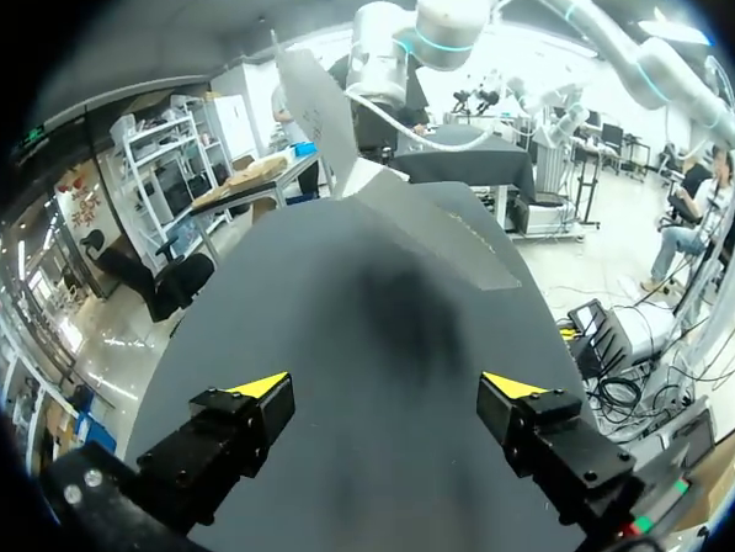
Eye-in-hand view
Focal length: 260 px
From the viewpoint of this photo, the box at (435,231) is 15.6 cm away.
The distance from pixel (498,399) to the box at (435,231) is 10.6 cm.
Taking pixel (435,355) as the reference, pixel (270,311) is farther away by 13.3 cm.
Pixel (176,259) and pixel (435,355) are 147.6 cm apart.
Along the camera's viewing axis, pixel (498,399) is 8.2 cm out.
